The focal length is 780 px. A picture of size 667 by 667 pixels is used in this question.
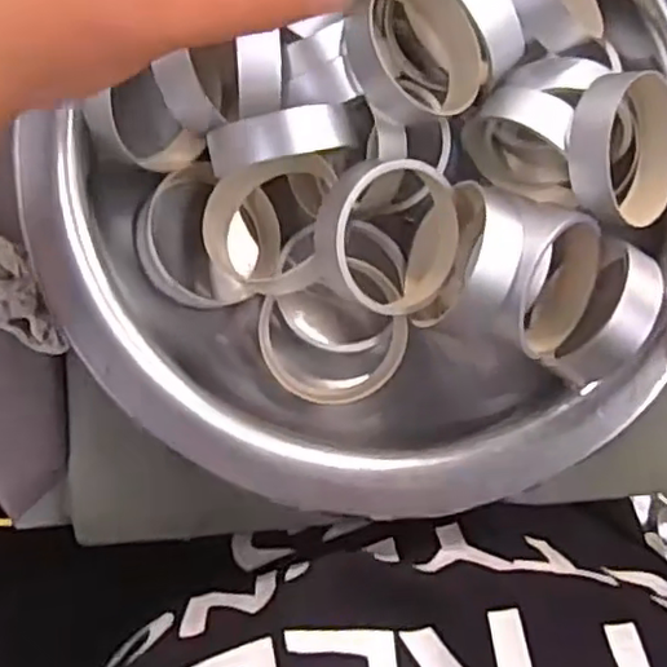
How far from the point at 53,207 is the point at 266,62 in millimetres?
108

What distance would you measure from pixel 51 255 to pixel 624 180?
0.259 metres

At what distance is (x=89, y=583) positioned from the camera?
46.3cm

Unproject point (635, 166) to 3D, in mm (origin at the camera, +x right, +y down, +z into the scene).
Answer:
(141, -79, 355)

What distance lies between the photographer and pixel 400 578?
0.316 metres

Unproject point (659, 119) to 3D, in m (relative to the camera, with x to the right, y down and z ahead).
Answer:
(0.149, -0.098, 0.344)

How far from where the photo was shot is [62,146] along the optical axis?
1.076 feet

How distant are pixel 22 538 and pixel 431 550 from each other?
0.780 feet

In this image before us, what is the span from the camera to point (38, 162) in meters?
0.324

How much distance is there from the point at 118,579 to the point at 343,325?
214mm

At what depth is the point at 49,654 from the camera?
0.441 meters

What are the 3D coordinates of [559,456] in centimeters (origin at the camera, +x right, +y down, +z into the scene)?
(9.8, 5.1, 34.5)

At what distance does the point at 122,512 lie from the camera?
15.96 inches

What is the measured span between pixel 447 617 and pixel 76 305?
0.623 ft

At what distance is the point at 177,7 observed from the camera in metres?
0.210

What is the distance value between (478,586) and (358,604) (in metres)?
0.045

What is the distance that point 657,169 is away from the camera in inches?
13.79

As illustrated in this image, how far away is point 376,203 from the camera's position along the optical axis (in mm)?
349
